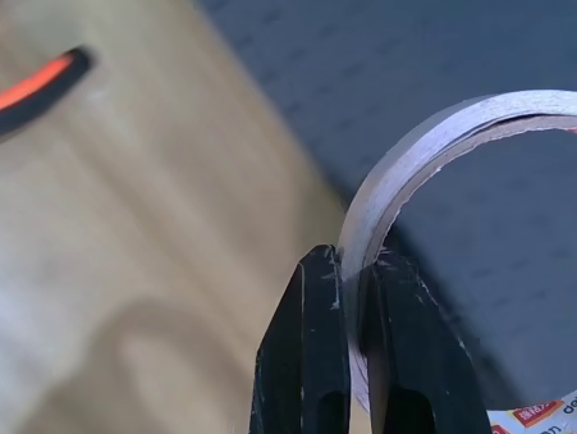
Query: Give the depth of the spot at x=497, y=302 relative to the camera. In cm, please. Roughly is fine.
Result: approximately 31 centimetres
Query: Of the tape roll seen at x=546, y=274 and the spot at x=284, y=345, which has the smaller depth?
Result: the spot at x=284, y=345
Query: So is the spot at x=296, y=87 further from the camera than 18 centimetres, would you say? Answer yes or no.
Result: yes
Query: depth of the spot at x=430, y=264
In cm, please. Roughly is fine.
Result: approximately 32 centimetres
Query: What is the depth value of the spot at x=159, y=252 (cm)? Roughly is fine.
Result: approximately 24 centimetres
